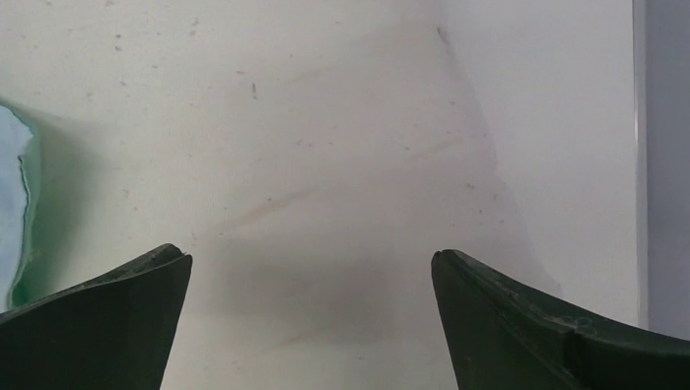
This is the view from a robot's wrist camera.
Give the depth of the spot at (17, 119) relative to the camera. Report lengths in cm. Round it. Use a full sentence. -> From the lens, the spot at (17, 119) is about 17 cm away.
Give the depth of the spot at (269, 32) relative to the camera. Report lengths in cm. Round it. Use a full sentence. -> From the lens, the spot at (269, 32) is about 18 cm away.
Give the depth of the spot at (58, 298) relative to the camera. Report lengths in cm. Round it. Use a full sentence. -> From the lens, the spot at (58, 298) is about 8 cm away.
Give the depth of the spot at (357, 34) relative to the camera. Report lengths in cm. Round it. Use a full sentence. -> From the lens, the spot at (357, 34) is about 19 cm away.
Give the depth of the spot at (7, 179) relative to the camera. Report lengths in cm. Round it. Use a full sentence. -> From the lens, the spot at (7, 179) is about 17 cm away.
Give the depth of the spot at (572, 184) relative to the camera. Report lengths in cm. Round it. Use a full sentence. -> From the lens, the spot at (572, 184) is about 38 cm away.
